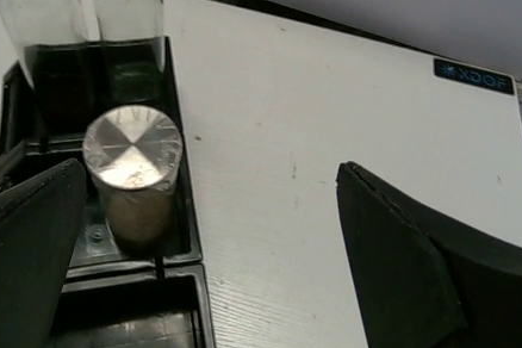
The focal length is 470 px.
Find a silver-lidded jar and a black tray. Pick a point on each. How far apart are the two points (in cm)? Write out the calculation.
Silver-lidded jar: at (132, 143), depth ~ 33.1 cm
Black tray: at (130, 336), depth ~ 40.0 cm
Gap across the image ~ 17.1 cm
Depth gap = 40.0 - 33.1 = 6.9 cm
Distance = sqrt(gap across the image**2 + depth gap**2) = sqrt(17.1**2 + 6.9**2) = 18.4 cm
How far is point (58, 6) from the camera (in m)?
0.37
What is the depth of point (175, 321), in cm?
40.9
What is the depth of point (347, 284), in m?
0.45
